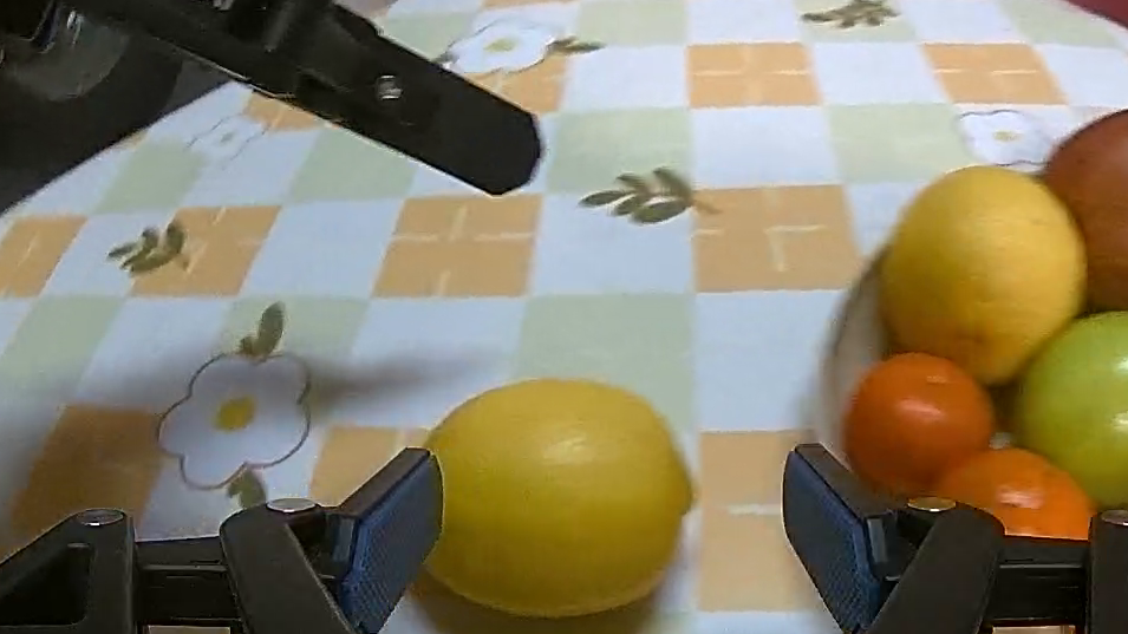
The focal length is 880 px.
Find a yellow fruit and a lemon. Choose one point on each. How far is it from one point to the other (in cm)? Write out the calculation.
Yellow fruit: at (984, 265), depth ~ 20.2 cm
Lemon: at (565, 477), depth ~ 17.3 cm
Gap across the image ~ 10.9 cm
Depth gap = 20.2 - 17.3 = 2.9 cm
Straight-line distance = sqrt(gap across the image**2 + depth gap**2) = sqrt(10.9**2 + 2.9**2) = 11.3 cm
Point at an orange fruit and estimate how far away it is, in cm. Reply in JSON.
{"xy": [919, 413], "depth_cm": 19.5}
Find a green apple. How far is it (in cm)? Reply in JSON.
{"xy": [1109, 403], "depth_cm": 17.3}
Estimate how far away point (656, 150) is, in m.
0.340
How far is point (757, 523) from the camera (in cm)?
21.3
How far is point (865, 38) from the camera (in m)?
0.393
